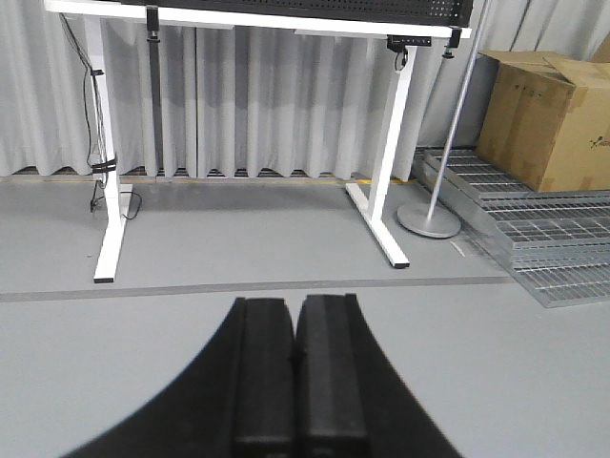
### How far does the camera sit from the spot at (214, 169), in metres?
2.24 meters

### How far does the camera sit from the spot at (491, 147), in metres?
2.18 meters

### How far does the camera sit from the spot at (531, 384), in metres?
1.30 meters

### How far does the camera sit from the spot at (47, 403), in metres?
1.12 meters

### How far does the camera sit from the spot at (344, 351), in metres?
0.10 meters

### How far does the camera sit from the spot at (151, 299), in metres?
1.47 meters

